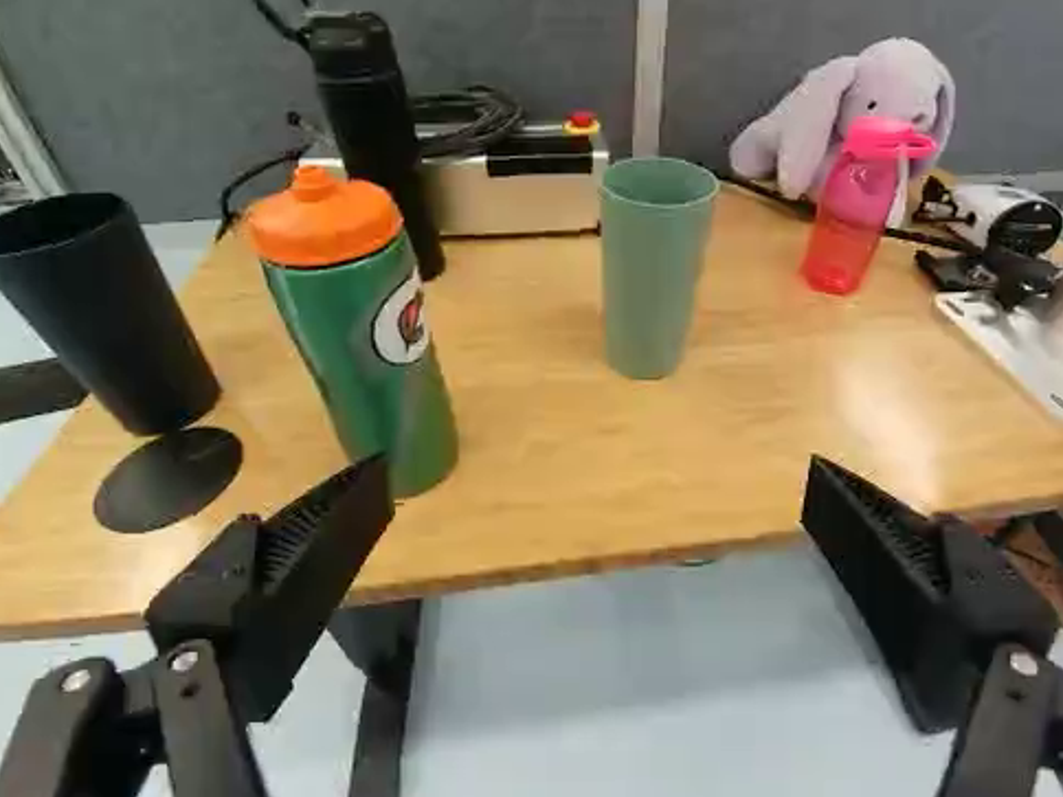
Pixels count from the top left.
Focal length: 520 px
Which side of the green cup at pixel x=659, y=266, right or left in the camera view, faces away from the black cup at pixel x=95, y=310? right
After the wrist spins the camera half a turn around its viewing axis, where would the green cup at pixel x=659, y=266 be relative to the black bottle at pixel x=372, y=130: right or left? left
If I drag the black bottle at pixel x=372, y=130 straight toward the black cup at pixel x=95, y=310, which way does it move in the image, left or right? left
